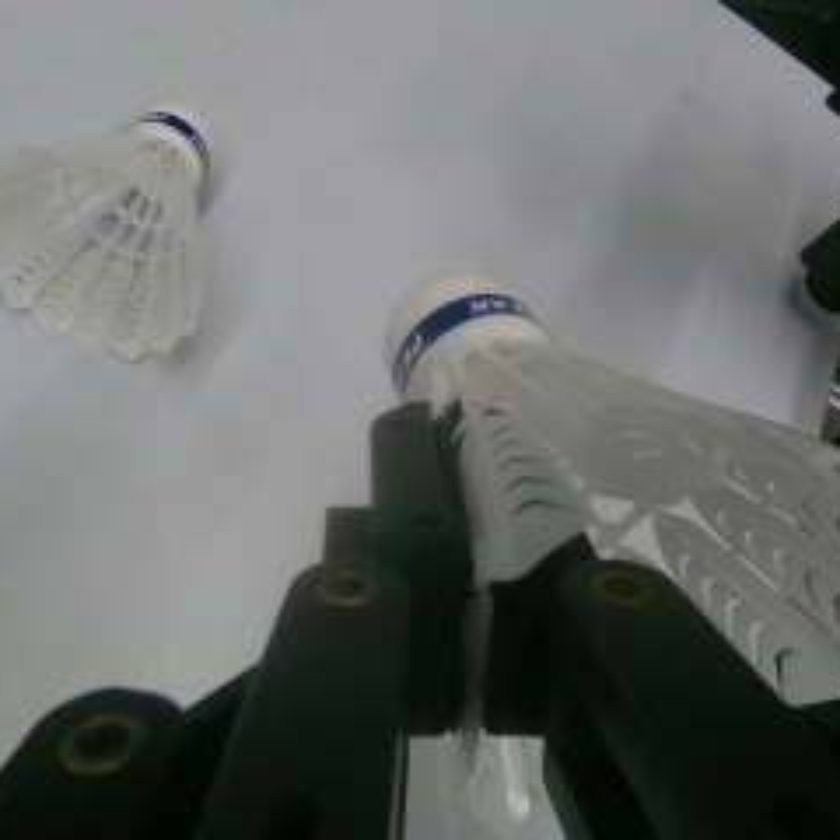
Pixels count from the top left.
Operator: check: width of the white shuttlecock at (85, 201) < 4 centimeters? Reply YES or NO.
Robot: NO.
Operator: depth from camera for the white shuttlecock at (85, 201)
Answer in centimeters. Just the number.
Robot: 23.9
